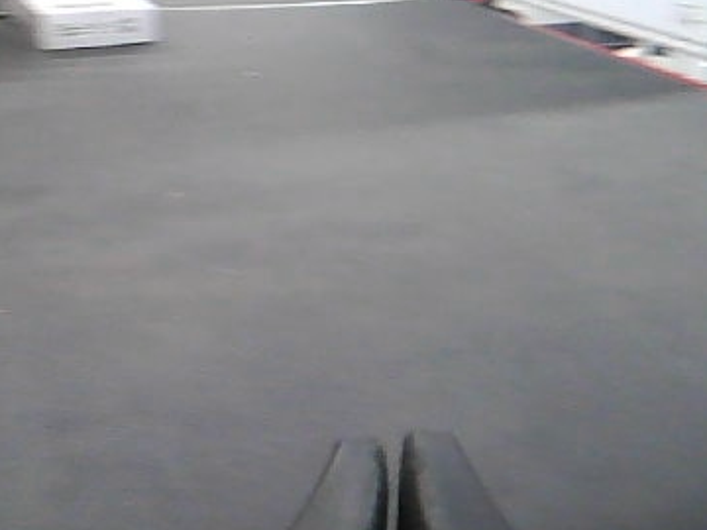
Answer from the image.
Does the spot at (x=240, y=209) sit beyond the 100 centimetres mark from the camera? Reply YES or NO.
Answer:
NO
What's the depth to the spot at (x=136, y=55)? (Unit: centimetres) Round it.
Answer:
124 centimetres
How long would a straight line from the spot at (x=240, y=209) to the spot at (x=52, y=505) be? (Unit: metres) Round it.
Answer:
0.35 metres
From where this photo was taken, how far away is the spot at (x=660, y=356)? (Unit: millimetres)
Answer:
521 millimetres
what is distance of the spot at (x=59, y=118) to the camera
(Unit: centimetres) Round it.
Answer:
97 centimetres
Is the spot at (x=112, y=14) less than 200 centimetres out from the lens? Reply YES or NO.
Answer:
YES
